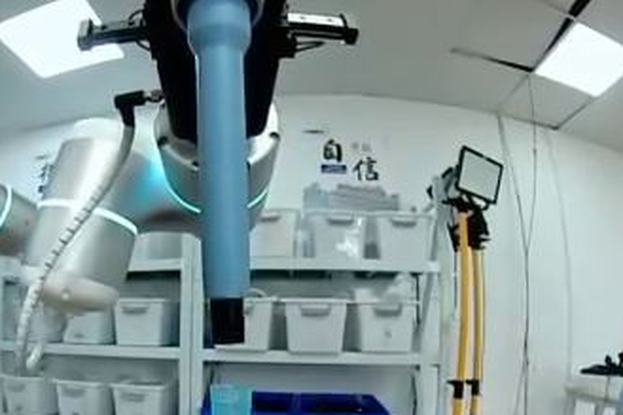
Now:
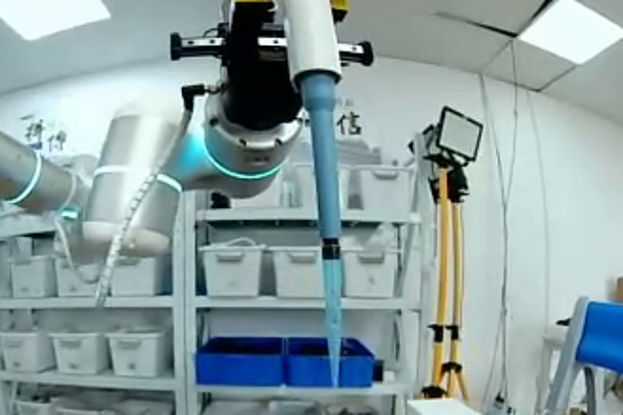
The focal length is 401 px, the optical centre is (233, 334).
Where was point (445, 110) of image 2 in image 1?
[464, 150]
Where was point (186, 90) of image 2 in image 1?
[122, 99]
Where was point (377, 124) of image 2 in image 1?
[395, 169]
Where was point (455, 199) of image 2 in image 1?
[476, 246]
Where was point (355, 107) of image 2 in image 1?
[371, 152]
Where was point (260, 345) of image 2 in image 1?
[269, 402]
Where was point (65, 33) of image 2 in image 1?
[79, 71]
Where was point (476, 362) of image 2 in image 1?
out of view
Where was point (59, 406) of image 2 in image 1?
out of view
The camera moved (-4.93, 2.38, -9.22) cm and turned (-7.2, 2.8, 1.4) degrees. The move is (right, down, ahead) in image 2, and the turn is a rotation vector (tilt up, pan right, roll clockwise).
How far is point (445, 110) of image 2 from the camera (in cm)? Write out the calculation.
In image 1: (464, 150)
Lens distortion: too large to triangulate
Depth by eye ≈ 134.8 cm
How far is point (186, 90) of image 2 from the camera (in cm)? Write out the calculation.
In image 1: (122, 99)
Lens distortion: too large to triangulate
Depth by eye ≈ 29.3 cm
